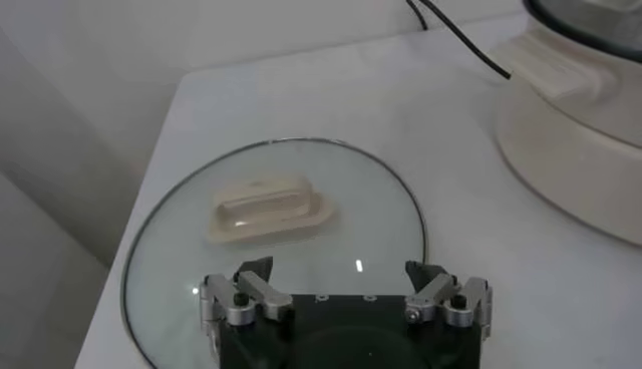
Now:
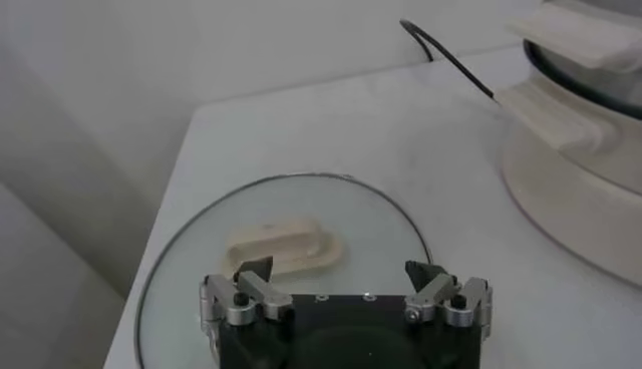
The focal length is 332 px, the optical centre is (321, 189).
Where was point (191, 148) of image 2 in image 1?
[178, 116]
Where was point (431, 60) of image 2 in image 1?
[426, 29]
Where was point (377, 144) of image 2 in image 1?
[370, 111]
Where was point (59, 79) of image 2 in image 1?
[37, 42]
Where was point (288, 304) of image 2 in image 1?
on the gripper
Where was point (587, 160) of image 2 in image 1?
[583, 113]
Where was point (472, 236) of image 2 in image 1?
[465, 197]
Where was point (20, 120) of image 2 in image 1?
out of view
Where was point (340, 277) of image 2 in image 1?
[330, 238]
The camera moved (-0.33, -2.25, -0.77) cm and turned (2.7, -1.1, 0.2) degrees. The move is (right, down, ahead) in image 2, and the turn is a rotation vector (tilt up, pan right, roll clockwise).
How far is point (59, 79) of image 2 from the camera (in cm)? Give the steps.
In image 1: (37, 42)
Lens distortion: small
With the camera's turn undone = (37, 42) rotated by (-2.7, 1.1, -0.2) degrees = (53, 63)
Parallax in y = 63 − 79 = -16 px
Pixels from centre = 63 − 189 = -126 px
Depth = (focal length × move down − pixels from centre × move ahead) ÷ parallax = (332 × (-2.25) − (-126) × (-0.77)) ÷ (-16) = (-747 − 97.02) ÷ (-16) = -844.02 ÷ (-16) = 52.8 cm
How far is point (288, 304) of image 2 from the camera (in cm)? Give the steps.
In image 1: it moves with the camera, so can't triangulate
Estimated depth ≈ 14.7 cm
